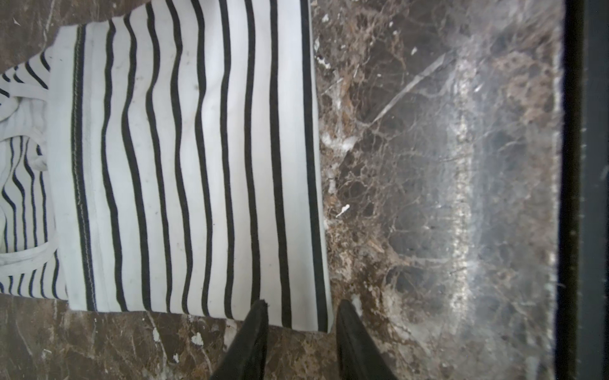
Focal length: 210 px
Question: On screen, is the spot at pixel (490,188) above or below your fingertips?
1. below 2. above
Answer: 2. above

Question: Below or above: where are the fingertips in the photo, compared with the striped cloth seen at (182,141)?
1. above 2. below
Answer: 2. below

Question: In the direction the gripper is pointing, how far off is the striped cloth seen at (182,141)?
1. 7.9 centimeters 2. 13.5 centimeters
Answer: 1. 7.9 centimeters

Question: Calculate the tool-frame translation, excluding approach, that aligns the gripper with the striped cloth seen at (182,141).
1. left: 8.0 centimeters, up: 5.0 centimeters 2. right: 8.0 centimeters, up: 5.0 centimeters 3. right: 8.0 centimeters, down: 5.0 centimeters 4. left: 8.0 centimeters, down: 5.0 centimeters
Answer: 1. left: 8.0 centimeters, up: 5.0 centimeters

